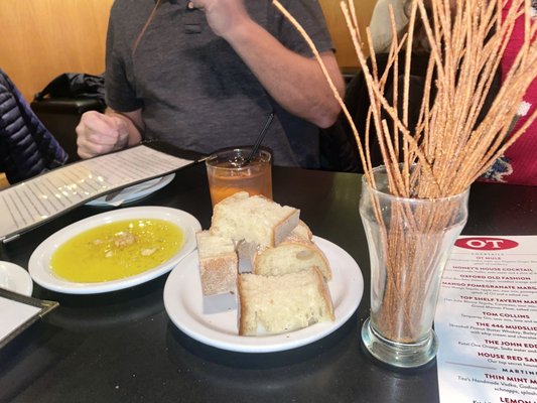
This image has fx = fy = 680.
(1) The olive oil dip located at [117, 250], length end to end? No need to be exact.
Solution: approx. 6 inches
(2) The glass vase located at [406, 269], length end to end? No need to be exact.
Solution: approx. 5 inches
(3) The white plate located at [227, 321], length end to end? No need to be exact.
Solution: approx. 7 inches
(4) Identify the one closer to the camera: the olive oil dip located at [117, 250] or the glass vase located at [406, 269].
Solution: the glass vase
